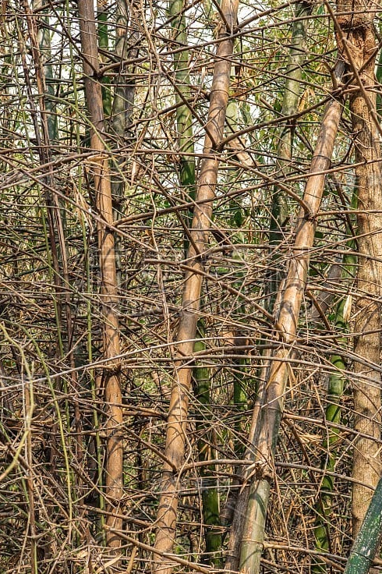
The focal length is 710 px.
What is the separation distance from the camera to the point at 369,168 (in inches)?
122

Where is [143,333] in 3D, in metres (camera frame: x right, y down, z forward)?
(-0.23, 0.22, 3.34)

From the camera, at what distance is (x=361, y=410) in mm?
3022

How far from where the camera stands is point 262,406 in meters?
2.77

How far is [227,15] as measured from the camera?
3231mm

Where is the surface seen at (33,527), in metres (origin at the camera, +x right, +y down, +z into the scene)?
(-0.37, 0.57, 1.69)

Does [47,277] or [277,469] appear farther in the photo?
[47,277]

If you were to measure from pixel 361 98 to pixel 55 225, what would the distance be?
1510 millimetres

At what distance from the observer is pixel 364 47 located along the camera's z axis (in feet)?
9.93

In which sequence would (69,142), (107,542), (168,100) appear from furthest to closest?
(168,100) → (69,142) → (107,542)

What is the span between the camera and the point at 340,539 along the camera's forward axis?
13.4 ft

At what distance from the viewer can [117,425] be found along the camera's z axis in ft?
9.99

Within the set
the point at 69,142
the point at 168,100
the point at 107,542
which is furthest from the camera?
the point at 168,100

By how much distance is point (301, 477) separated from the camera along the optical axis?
410 centimetres

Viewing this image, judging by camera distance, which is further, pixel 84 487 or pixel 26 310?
pixel 26 310

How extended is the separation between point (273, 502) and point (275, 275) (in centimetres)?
108

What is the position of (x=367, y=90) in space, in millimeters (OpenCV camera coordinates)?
(690, -769, 2774)

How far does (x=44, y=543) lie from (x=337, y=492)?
1.52m

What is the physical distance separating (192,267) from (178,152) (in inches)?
18.7

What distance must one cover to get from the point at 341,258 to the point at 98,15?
2120mm

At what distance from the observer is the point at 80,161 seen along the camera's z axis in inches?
97.5

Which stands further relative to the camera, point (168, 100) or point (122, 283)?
point (168, 100)

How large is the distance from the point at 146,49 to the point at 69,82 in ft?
1.27
